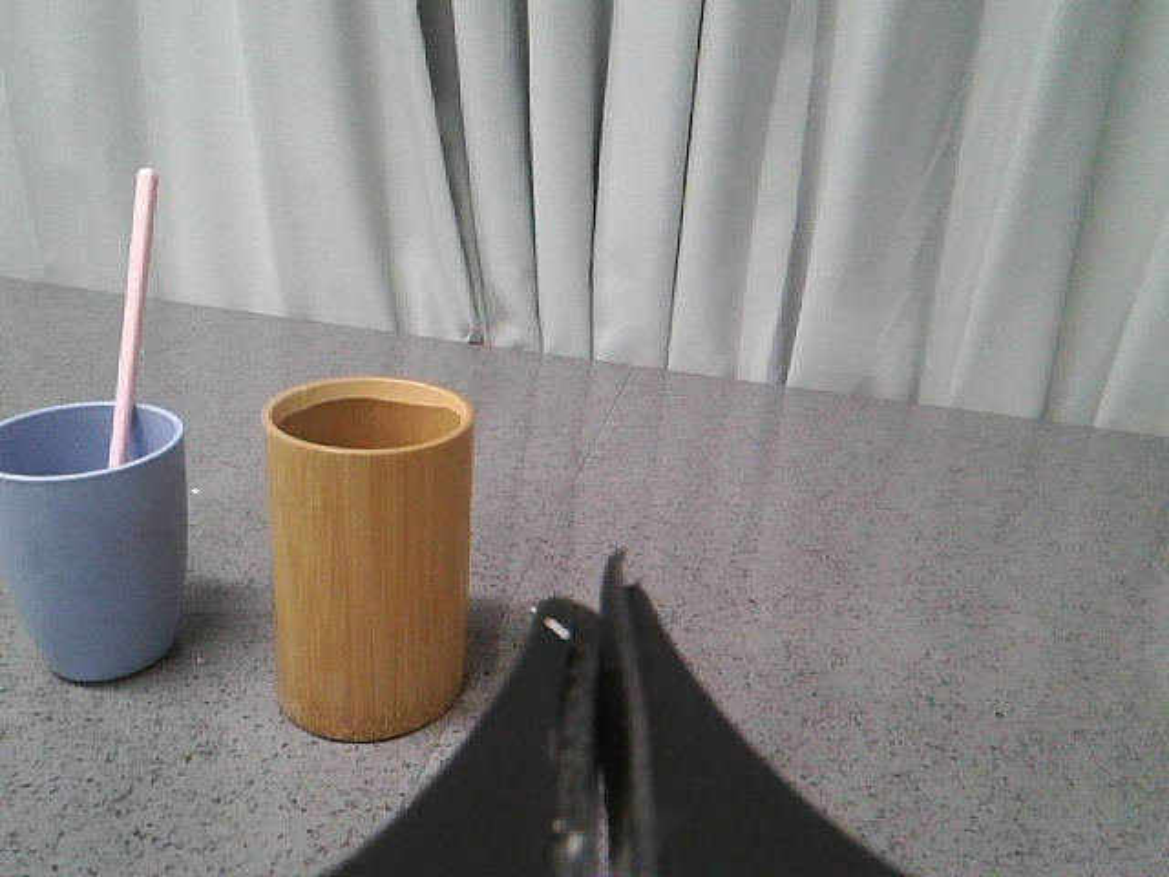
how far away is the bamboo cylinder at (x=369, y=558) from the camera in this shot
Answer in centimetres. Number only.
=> 34
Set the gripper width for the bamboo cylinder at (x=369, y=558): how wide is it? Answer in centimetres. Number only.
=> 8
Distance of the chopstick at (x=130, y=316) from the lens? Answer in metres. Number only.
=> 0.38
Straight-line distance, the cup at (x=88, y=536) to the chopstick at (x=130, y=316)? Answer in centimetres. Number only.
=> 9
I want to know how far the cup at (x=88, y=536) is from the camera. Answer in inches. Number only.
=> 14
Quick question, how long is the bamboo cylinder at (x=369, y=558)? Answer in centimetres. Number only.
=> 15
